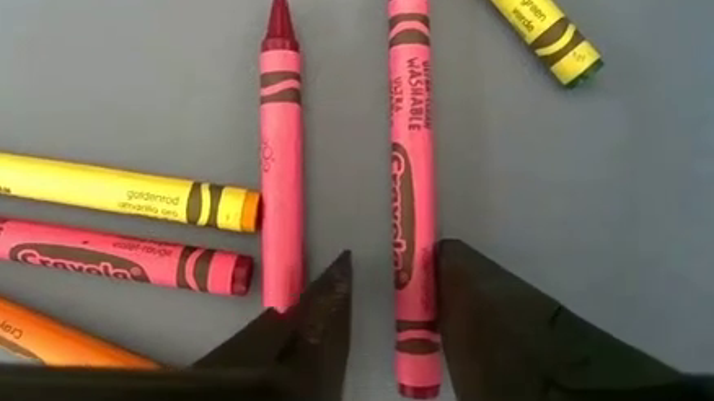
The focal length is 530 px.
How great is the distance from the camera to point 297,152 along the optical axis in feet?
0.339

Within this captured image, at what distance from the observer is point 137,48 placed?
10.9 centimetres

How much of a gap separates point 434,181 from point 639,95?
0.154 feet

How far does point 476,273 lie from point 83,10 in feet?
0.319

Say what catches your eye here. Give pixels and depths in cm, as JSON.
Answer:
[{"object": "red-pink crayon", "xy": [411, 155], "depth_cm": 10.3}]

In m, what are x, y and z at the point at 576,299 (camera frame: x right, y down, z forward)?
(0.044, 0.020, 0.109)

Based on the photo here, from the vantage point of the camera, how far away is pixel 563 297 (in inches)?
4.28

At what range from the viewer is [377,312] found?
0.108m

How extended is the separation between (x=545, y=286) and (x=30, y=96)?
115mm

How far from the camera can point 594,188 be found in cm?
10.9

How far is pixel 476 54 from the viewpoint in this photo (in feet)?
0.360

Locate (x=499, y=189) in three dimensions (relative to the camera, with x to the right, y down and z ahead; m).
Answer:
(0.029, -0.002, 0.109)

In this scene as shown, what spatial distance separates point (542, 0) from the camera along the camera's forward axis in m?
0.103

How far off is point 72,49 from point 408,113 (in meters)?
0.073

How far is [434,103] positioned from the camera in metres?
0.109
